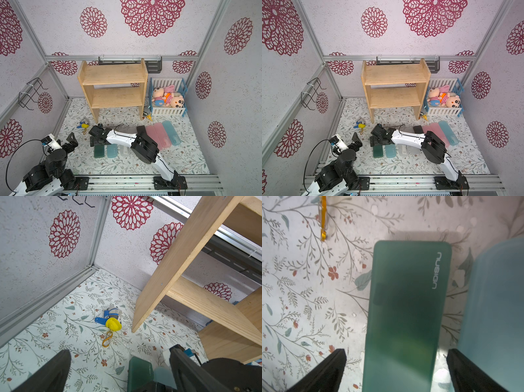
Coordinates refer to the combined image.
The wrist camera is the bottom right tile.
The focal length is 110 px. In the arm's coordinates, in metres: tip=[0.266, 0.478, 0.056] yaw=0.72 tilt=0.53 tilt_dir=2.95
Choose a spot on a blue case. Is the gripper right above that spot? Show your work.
Blue case: at (513, 307)
Spot straight below the gripper: (402, 347)
Error right in the image ≈ 0.092 m
Error up in the image ≈ 0.040 m
Image right, in the arm's axes = (cos(yaw), sin(yaw)) = (cos(0.72), sin(0.72)) = (0.752, 0.659)
Image up, in the arm's axes = (-sin(yaw), cos(yaw)) = (-0.659, 0.752)
Move = error right × image right + error up × image up = 0.092 × (0.752, 0.659) + 0.040 × (-0.659, 0.752) = (0.043, 0.091) m
Target = tip + move = (0.266, 0.478) + (0.043, 0.091) = (0.309, 0.569) m
Length of the move = √(0.043² + 0.091²) = 0.101 m
Lined up (within 0.02 m)? 0.101 ≥ 0.02, so no
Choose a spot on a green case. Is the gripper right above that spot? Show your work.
Green case: at (403, 307)
Spot straight below the gripper: (402, 347)
Error right in the image ≈ 0.001 m
Error up in the image ≈ 0.038 m
Image right, in the arm's axes = (cos(yaw), sin(yaw)) = (cos(0.72), sin(0.72)) = (0.752, 0.659)
Image up, in the arm's axes = (-sin(yaw), cos(yaw)) = (-0.659, 0.752)
Move = error right × image right + error up × image up = 0.001 × (0.752, 0.659) + 0.038 × (-0.659, 0.752) = (-0.024, 0.029) m
Target = tip + move = (0.266, 0.478) + (-0.024, 0.029) = (0.242, 0.507) m
Length of the move = √((-0.024)² + 0.029²) = 0.038 m
Lined up (within 0.02 m)? 0.038 ≥ 0.02, so no
